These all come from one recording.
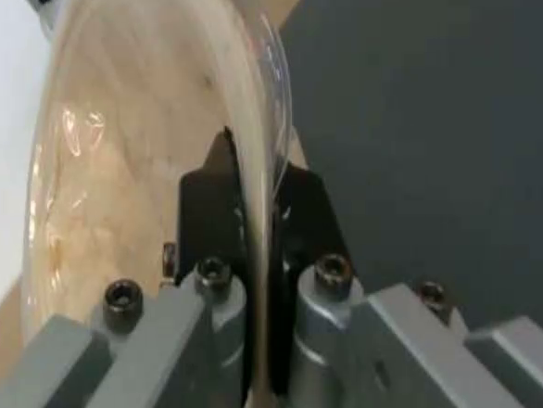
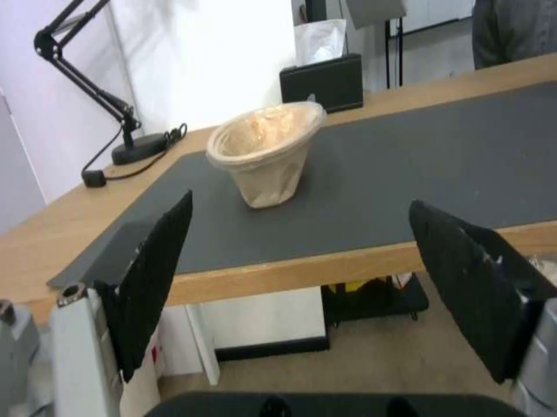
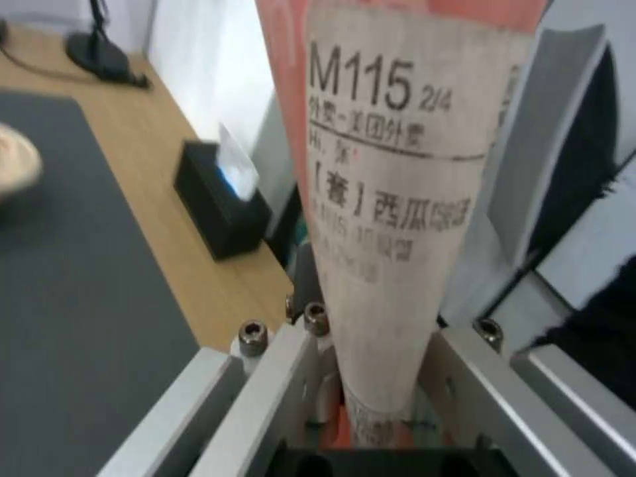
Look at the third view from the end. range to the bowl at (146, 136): 0.18 m.
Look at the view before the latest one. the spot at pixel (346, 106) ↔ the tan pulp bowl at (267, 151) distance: 0.47 m.
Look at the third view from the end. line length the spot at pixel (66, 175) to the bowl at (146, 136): 0.05 m.
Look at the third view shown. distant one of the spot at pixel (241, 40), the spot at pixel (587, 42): The spot at pixel (587, 42).
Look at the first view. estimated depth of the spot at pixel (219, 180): 0.12 m.
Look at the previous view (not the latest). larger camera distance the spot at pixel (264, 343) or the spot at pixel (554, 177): The spot at pixel (264, 343).
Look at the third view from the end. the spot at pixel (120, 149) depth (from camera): 0.19 m.
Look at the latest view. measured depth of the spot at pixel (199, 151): 0.69 m.
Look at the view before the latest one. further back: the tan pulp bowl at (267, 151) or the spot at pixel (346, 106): The spot at pixel (346, 106).
